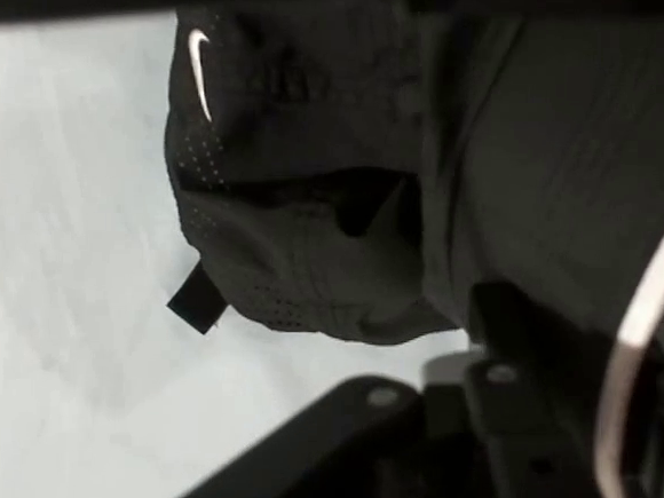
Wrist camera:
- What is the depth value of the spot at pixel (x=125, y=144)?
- 34.9 centimeters
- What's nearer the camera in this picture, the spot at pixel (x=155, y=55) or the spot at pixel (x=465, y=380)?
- the spot at pixel (x=465, y=380)
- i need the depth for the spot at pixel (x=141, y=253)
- 35.5 centimeters
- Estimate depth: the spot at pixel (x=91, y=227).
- 36.7 centimeters
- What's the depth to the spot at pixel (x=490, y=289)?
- 16.0 centimeters
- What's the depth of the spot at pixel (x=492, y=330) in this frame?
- 14.4 centimeters
